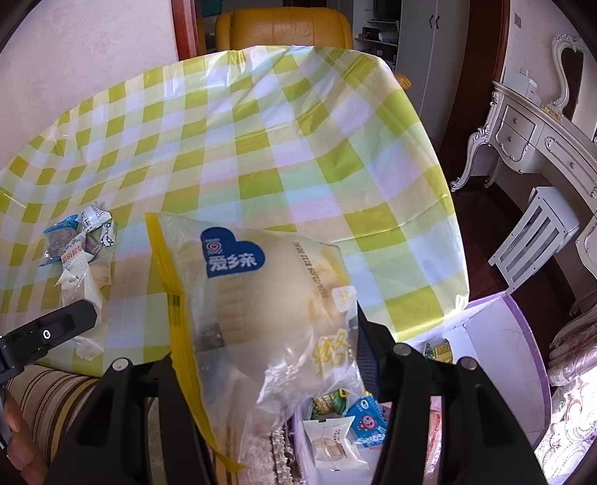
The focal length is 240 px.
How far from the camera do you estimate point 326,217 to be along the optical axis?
265 millimetres

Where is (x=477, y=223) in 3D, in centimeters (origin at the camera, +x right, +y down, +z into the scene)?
(107.4, -12.1, 111.9)

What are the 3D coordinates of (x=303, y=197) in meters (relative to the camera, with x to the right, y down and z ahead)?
(0.006, -0.056, 0.287)

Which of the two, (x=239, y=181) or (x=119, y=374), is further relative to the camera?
(x=239, y=181)

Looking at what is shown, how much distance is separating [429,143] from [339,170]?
12.6 cm

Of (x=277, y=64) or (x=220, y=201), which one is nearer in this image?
(x=220, y=201)

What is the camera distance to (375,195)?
0.273 m

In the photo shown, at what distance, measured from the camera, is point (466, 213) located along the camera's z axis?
1.168m

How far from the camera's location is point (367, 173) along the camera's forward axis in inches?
11.17

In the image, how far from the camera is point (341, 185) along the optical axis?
295 mm

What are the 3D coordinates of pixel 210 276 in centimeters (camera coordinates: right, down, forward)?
(-2.8, 1.1, 7.1)

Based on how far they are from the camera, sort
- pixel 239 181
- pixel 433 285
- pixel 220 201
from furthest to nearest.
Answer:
pixel 239 181, pixel 220 201, pixel 433 285

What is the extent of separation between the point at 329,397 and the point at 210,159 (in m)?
0.386

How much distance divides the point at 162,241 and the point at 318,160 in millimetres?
288

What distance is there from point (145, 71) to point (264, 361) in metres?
0.696

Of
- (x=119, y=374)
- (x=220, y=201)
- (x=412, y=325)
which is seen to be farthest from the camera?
(x=220, y=201)

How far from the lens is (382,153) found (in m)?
0.266

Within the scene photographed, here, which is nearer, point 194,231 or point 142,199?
point 194,231

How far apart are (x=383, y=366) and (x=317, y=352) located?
2.4 cm

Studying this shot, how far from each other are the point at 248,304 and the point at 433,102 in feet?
6.739

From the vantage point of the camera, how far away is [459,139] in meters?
1.171

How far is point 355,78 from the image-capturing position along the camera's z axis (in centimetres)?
28.5

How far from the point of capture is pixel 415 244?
23.5cm
